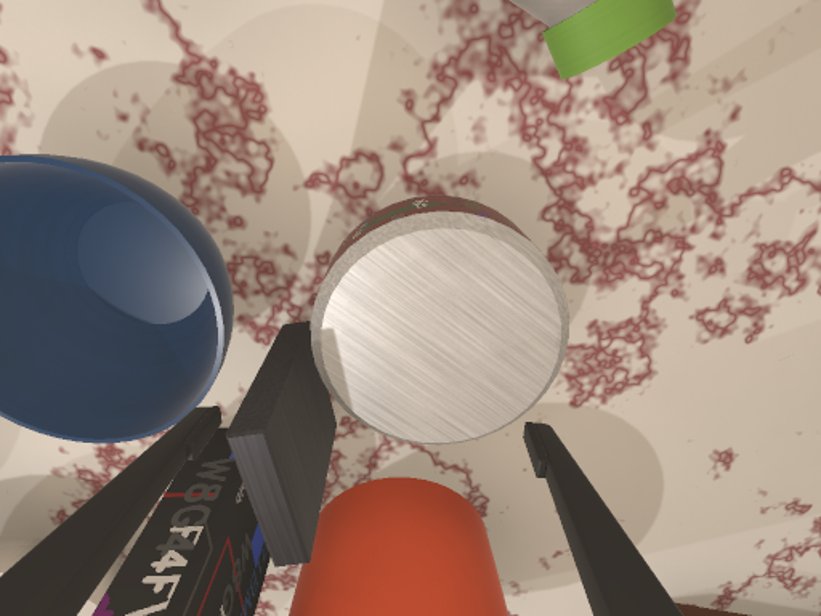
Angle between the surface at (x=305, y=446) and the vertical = 0 degrees
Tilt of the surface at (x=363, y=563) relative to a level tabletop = 88 degrees
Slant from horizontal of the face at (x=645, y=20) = 10 degrees
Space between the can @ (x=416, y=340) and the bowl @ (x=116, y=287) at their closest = 24 millimetres
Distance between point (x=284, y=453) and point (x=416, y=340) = 51 millimetres
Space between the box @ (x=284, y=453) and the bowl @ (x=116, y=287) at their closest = 10 millimetres
